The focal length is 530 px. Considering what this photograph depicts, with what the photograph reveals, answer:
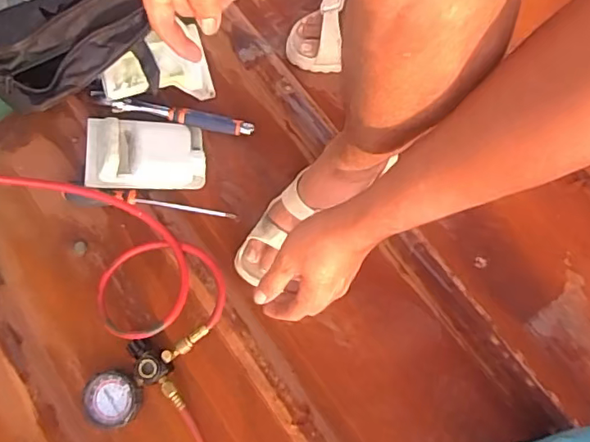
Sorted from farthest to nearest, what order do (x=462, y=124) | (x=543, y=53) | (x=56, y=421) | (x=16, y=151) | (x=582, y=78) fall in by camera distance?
1. (x=16, y=151)
2. (x=56, y=421)
3. (x=462, y=124)
4. (x=543, y=53)
5. (x=582, y=78)

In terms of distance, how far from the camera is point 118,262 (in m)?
0.717

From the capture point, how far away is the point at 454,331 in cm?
70.9

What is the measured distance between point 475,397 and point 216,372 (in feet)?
1.117

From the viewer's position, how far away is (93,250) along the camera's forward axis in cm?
73.8

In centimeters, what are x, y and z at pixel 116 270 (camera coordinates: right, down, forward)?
(-24.2, 6.7, 71.4)

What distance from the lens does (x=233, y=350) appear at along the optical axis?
70.5cm

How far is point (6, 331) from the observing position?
2.255 feet

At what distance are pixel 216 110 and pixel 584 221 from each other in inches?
22.11

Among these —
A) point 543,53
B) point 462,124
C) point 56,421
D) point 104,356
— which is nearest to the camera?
point 543,53

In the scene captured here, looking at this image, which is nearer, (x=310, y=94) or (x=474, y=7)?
(x=474, y=7)

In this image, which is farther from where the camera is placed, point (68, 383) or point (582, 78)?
point (68, 383)

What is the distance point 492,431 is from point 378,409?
0.465ft

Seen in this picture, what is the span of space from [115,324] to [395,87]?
0.506m

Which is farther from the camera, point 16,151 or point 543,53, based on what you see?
point 16,151

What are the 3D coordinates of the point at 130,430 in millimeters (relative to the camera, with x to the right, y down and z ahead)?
(-210, 267, 662)

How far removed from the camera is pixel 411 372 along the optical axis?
2.355 ft

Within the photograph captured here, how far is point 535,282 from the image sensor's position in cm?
74.9

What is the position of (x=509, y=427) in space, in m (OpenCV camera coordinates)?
(0.269, 0.261, 0.674)

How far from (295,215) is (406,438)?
32.1 cm

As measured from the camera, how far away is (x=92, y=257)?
73.6 cm

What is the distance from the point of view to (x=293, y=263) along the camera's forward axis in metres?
0.494

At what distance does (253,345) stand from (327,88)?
410 millimetres
